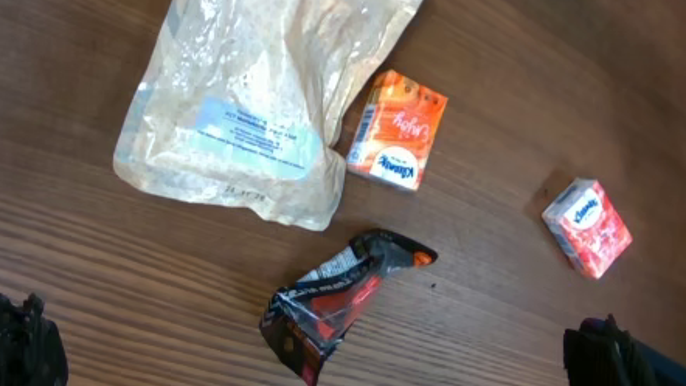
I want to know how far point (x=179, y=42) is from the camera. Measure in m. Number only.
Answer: 0.300
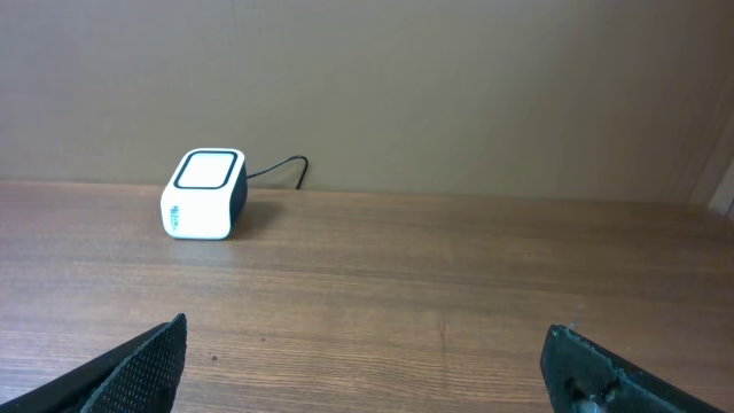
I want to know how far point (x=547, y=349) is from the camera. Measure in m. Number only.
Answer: 0.093
